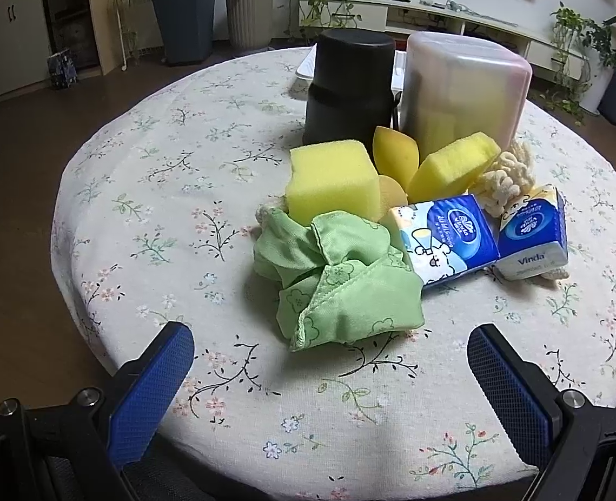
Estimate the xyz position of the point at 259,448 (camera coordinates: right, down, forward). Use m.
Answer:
(-0.025, 0.099, 0.146)

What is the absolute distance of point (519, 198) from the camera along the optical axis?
229mm

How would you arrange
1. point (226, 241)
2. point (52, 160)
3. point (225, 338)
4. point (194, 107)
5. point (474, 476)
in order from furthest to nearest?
1. point (52, 160)
2. point (194, 107)
3. point (226, 241)
4. point (225, 338)
5. point (474, 476)

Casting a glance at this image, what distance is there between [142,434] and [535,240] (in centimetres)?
23.4

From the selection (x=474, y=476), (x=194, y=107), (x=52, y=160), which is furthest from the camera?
(x=52, y=160)

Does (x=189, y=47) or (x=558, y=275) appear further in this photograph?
(x=189, y=47)

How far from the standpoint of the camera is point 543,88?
1784 mm

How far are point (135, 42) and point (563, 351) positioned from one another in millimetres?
2693

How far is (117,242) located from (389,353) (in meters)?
0.213

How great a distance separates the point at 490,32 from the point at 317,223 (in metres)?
2.390

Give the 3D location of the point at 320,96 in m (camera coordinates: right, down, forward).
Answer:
(0.010, -0.133, 0.269)

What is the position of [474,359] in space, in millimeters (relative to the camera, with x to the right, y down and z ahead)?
(57, 39, 101)

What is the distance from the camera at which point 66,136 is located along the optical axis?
1298 mm

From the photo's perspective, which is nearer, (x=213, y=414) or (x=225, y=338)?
(x=213, y=414)

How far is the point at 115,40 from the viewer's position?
5.770ft

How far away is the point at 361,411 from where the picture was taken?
0.159 metres

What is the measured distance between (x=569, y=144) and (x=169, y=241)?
52.6 centimetres

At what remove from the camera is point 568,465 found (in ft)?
0.130

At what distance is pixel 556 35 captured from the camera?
4.683ft

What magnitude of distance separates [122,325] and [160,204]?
11.4 centimetres

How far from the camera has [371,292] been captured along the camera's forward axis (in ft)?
0.477

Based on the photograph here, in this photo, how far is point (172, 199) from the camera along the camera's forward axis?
0.266 m
